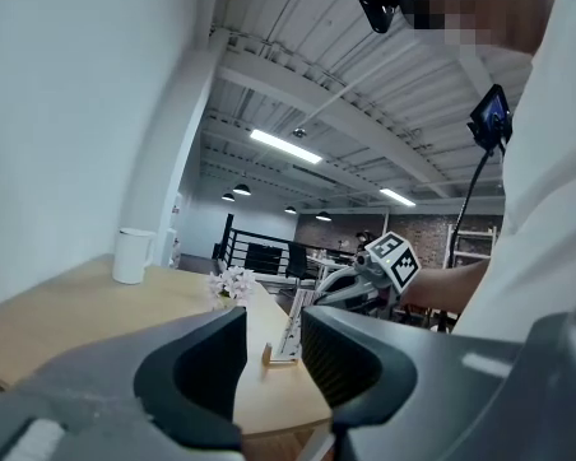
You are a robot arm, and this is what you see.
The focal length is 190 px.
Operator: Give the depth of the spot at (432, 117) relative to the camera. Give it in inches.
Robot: 82.1
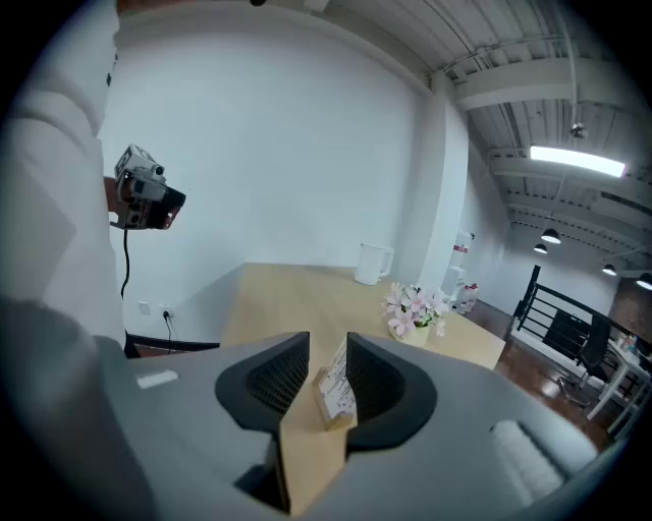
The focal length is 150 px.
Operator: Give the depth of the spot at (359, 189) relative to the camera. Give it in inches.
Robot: 41.3
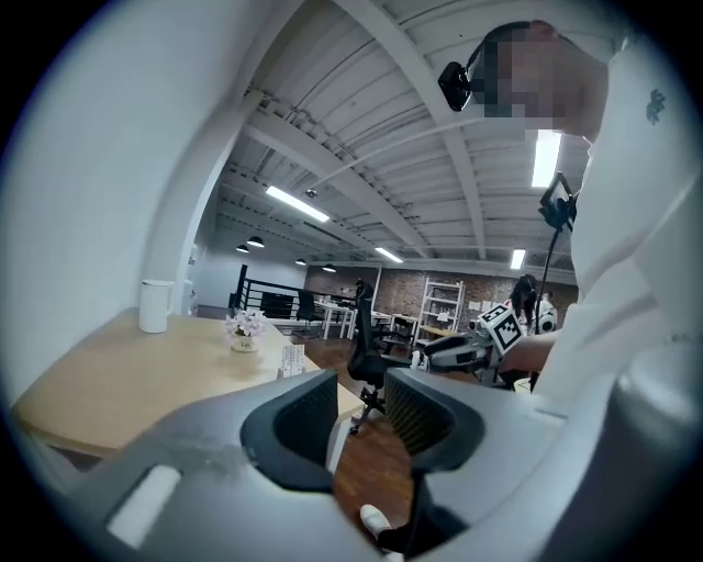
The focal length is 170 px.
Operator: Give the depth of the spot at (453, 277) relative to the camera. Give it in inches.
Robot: 170.3
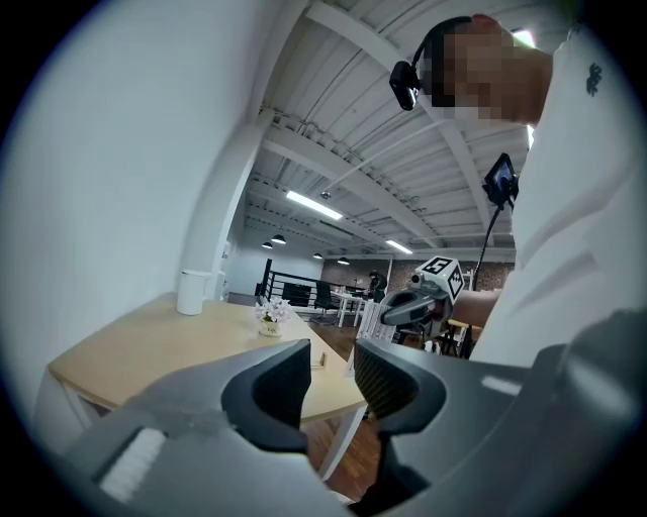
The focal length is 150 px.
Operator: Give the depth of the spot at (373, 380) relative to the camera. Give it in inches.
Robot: 3.1
